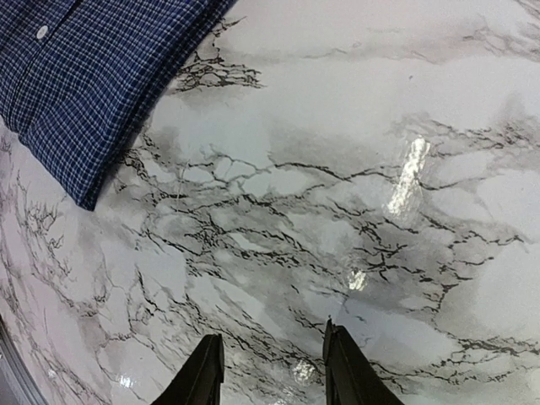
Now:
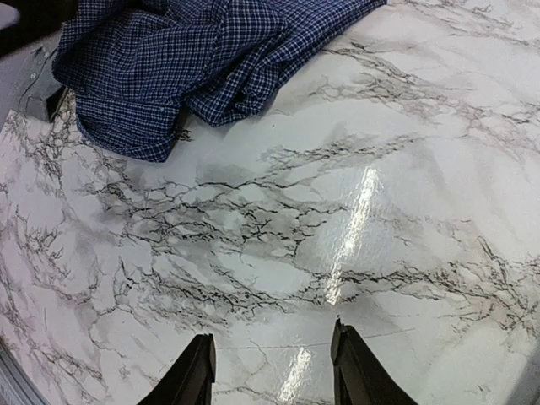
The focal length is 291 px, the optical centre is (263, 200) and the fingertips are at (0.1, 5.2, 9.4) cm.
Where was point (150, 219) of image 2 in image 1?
[186, 215]
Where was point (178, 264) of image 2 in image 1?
[231, 297]
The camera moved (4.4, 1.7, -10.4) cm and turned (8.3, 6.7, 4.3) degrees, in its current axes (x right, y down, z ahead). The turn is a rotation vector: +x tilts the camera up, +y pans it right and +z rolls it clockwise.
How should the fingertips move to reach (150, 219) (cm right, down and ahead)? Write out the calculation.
In image 1: (186, 215)
Lens distortion: small
Corrected for the turn = (186, 215) rotated by (-8.3, -6.7, -4.3) degrees = (149, 267)
Disparity in y = 267 - 219 = 48 px
Pixels from centre = 267 - 200 = 67 px
Depth = (focal length * move down - pixels from centre * move ahead) / disparity = (291 * 1.7 - 67 * (-10.4)) / 48 = (494.7 - (-696.8)) / 48 = 1191.5 / 48 = 24.8 cm
Right of the camera ~ -10.1 cm
Down from the camera ~ 1.8 cm
Offset = (right, down, depth) - fingertips = (-10.1, 1.8, 24.8) - (0.1, 5.2, 9.4) = (-10.2, -3.4, 15.4) cm
Between the fingers? no
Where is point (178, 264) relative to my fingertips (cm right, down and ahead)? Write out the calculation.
In image 1: (231, 297)
Lens distortion: small
Corrected for the turn = (231, 297) rotated by (-8.3, -6.7, -4.3) degrees = (202, 353)
Disparity in y = 353 - 264 = 89 px
Pixels from centre = 353 - 200 = 153 px
Depth = (focal length * move down - pixels from centre * move ahead) / disparity = (291 * 1.7 - 153 * (-10.4)) / 89 = (494.7 - (-1591.2)) / 89 = 2085.9 / 89 = 23.4 cm
Right of the camera ~ -7.1 cm
Down from the camera ~ 5.4 cm
Offset = (right, down, depth) - fingertips = (-7.1, 5.4, 23.4) - (0.1, 5.2, 9.4) = (-7.2, 0.2, 14.0) cm
Between the fingers? no
